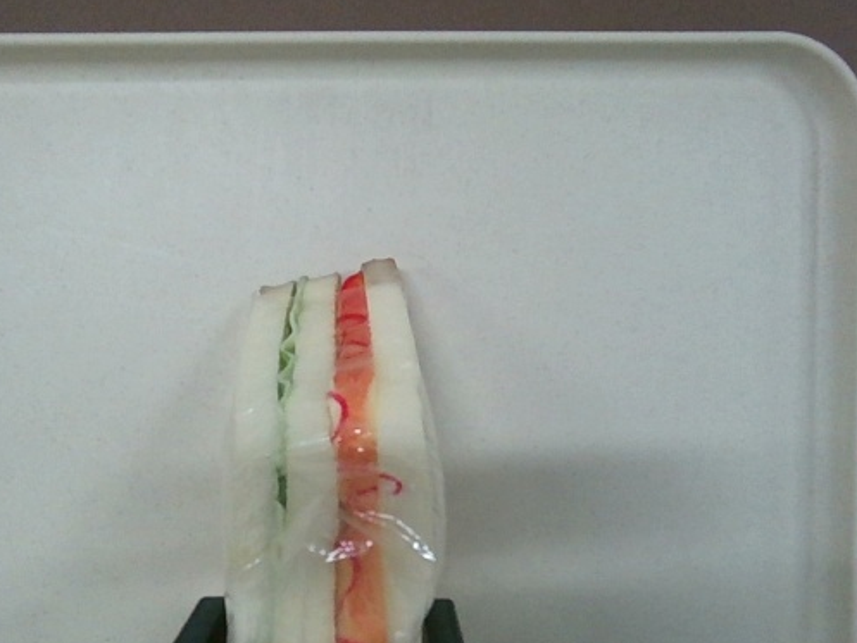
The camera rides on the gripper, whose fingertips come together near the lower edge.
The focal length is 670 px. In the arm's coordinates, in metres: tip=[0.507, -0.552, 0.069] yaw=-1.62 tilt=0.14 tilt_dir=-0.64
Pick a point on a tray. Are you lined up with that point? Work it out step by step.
Tray: at (621, 221)
Going straight down, the gripper lands at: (329, 629)
Offset right in the picture ≈ 0.101 m
Offset up in the picture ≈ 0.114 m
Picture right, in the arm's axes = (cos(yaw), sin(yaw)) = (cos(-1.62), sin(-1.62)) = (-0.049, -0.999)
Picture up, in the arm's axes = (-sin(yaw), cos(yaw)) = (0.999, -0.049)
Move = offset right × picture right + offset up × picture up = 0.101 × (-0.049, -0.999) + 0.114 × (0.999, -0.049) = (0.109, -0.106) m
Target = tip + move = (0.507, -0.552) + (0.109, -0.106) = (0.616, -0.658) m
Distance to move = √(0.109² + (-0.106)²) = 0.152 m
Lined up (within 0.02 m)? 0.152 ≥ 0.02, so no
